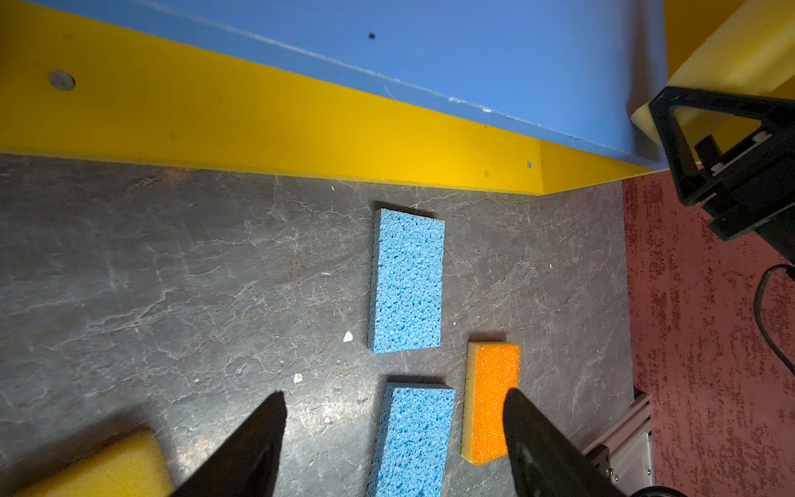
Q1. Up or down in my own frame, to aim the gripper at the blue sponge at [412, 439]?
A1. down

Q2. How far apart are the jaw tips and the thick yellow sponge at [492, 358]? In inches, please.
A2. roughly 9.9 inches

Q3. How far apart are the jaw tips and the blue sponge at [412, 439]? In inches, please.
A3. roughly 7.8 inches

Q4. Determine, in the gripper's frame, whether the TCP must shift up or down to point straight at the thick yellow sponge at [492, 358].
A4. down

